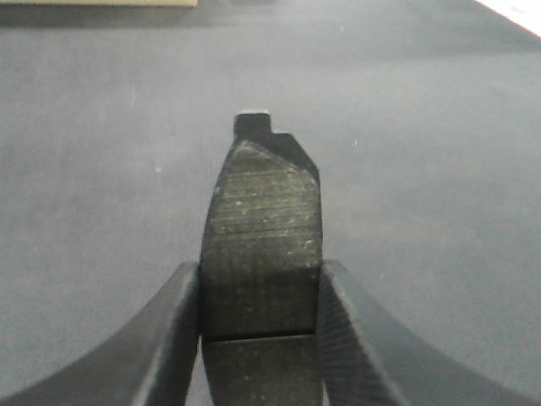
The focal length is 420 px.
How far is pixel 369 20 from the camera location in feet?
3.13

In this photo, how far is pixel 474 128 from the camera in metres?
0.64

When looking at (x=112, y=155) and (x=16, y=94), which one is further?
(x=16, y=94)

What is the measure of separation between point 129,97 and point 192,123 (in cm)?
11.6

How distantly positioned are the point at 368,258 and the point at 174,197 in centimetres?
22.6

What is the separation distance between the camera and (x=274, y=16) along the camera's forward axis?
924mm

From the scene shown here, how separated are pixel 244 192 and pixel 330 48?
0.77 metres

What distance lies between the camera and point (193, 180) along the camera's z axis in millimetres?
507

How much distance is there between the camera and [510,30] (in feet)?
3.22

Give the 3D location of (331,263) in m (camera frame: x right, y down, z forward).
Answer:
(0.021, 0.023, 0.122)

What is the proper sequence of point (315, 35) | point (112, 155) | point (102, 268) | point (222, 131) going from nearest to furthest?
1. point (102, 268)
2. point (112, 155)
3. point (222, 131)
4. point (315, 35)

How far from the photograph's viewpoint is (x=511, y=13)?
3.435 ft

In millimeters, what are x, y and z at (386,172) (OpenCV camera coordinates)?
(168, -18, 548)

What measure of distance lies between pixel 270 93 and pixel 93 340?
0.46 m

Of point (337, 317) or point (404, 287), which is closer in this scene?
point (337, 317)

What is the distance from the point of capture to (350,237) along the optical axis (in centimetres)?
45.8

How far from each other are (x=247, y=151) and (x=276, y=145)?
10 mm

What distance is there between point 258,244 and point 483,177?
530 mm

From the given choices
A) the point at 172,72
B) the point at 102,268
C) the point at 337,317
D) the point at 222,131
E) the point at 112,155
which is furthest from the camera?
the point at 172,72

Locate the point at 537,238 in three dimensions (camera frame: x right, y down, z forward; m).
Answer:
(0.318, 0.061, 0.479)

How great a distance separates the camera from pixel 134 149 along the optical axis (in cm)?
54.3

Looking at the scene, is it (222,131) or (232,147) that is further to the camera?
(222,131)

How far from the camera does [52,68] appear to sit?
68.0 centimetres
